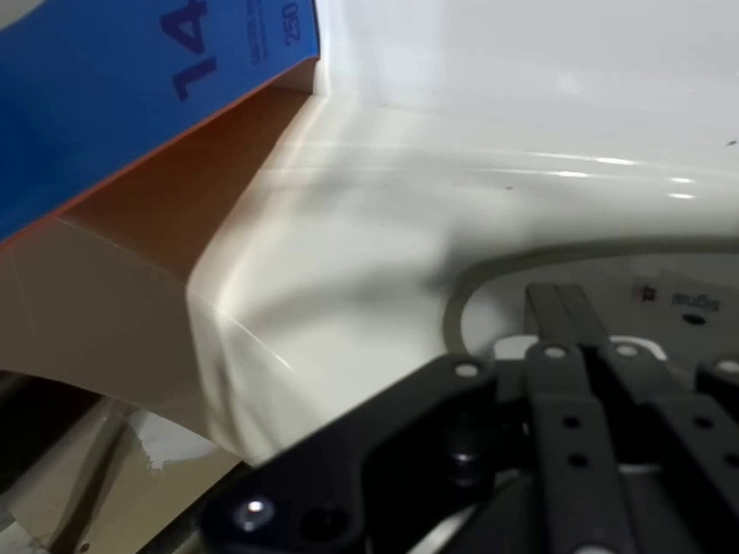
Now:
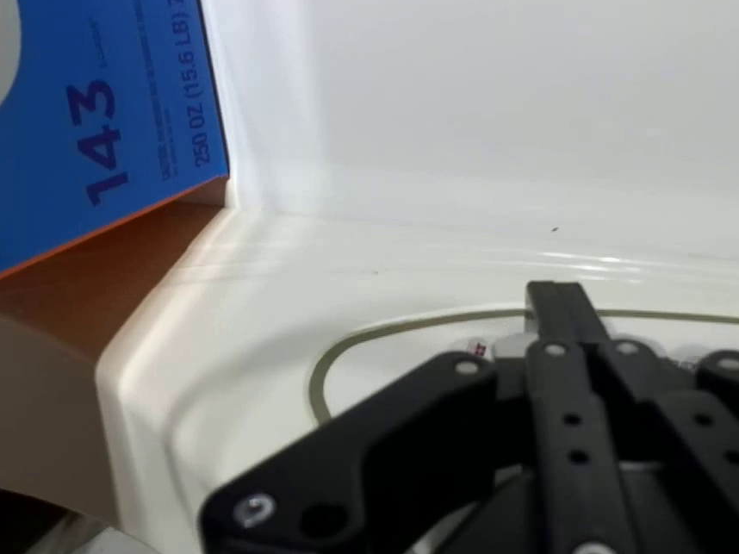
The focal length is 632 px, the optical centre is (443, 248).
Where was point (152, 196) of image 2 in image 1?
[241, 84]
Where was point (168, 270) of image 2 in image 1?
[255, 170]
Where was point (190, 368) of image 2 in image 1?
[296, 292]
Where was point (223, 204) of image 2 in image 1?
[312, 90]
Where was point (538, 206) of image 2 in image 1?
[711, 113]
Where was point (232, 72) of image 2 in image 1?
out of view
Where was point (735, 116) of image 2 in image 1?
out of view
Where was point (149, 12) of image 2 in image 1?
out of view
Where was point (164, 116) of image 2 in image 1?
out of view
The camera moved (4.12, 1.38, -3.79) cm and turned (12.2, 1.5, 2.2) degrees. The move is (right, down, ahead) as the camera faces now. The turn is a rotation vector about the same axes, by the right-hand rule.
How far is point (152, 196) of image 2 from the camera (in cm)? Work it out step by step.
Same point in image 1: (241, 84)
Lens distortion: small
Corrected for the turn = (241, 84) rotated by (-12.2, -1.5, -2.2) degrees = (225, 229)
Parallax in x = 225 - 152 = 73 px
Pixels from centre = 225 - 443 = -218 px
Depth = (focal length * move right - pixels from centre * move ahead) / parallax = (632 * 4.12 - (-218) * (-3.79)) / 73 = (2603.84 - 826.22) / 73 = 1777.62 / 73 = 24.4 cm
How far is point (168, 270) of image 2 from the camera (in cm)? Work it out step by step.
Same point in image 1: (255, 170)
Lens distortion: small
Corrected for the turn = (255, 170) rotated by (-12.2, -1.5, -2.2) degrees = (237, 313)
Parallax in x = 237 - 168 = 69 px
Pixels from centre = 237 - 443 = -206 px
Depth = (focal length * move right - pixels from centre * move ahead) / parallax = (632 * 4.12 - (-206) * (-3.79)) / 69 = (2603.84 - 780.74) / 69 = 1823.1 / 69 = 26.4 cm
